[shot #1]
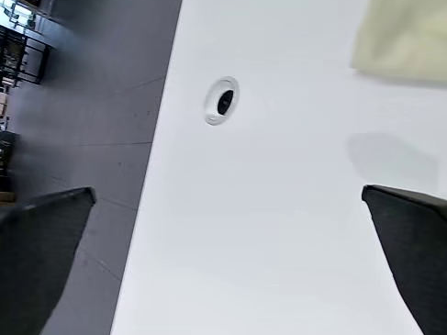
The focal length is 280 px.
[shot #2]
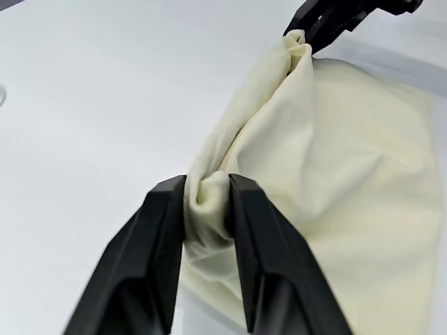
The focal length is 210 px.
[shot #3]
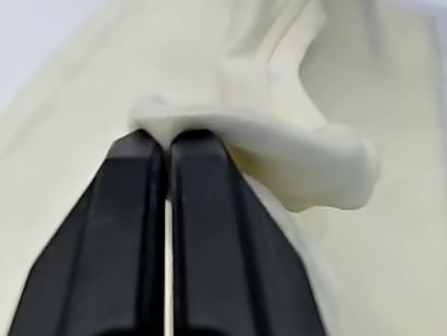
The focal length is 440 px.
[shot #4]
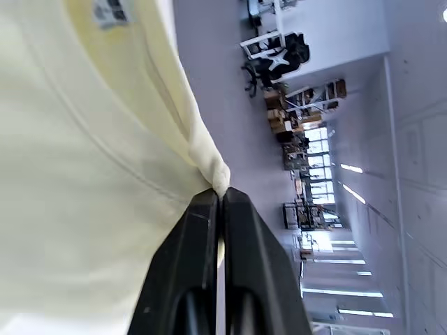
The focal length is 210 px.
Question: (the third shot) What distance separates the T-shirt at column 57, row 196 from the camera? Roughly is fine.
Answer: 223 mm.

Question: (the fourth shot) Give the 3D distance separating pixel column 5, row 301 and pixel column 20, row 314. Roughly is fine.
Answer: 14 mm.

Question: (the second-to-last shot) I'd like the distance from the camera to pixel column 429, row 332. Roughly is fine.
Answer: 207 mm.

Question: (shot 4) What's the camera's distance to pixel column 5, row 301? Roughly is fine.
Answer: 139 mm.

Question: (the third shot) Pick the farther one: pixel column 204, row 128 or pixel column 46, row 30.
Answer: Pixel column 46, row 30.

